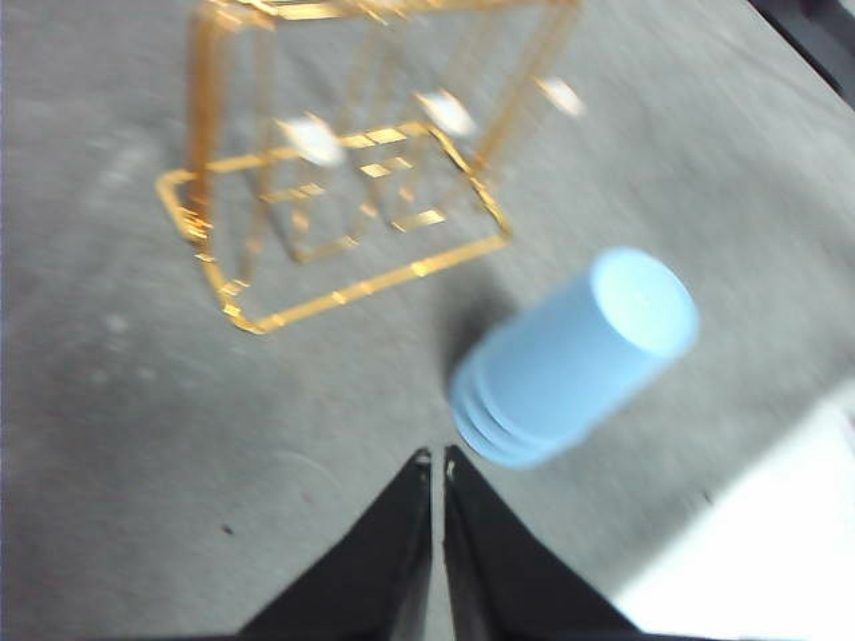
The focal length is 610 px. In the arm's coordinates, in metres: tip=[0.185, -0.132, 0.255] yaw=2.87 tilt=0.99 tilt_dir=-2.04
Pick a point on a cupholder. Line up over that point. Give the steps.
Cupholder: at (335, 215)
Spot straight below the gripper: (308, 635)
Gap right in the image ≈ -0.014 m, after correcting for the viewing angle (in raw pixels, the point is right of the landing spot)
Gap up in the image ≈ 0.273 m
Image right, in the arm's axes = (cos(yaw), sin(yaw)) = (cos(2.87), sin(2.87)) = (-0.963, 0.268)
Image up, in the arm's axes = (-sin(yaw), cos(yaw)) = (-0.268, -0.963)
Move = gap right * image right + gap up * image up = -0.014 * (-0.963, 0.268) + 0.273 * (-0.268, -0.963) = (-0.060, -0.267) m
Target = tip + move = (0.185, -0.132) + (-0.060, -0.267) = (0.125, -0.399) m
Distance to move = sqrt((-0.060)^2 + (-0.267)^2) = 0.274 m
Lined up already (within 0.02 m)? 0.274 >= 0.02, so no
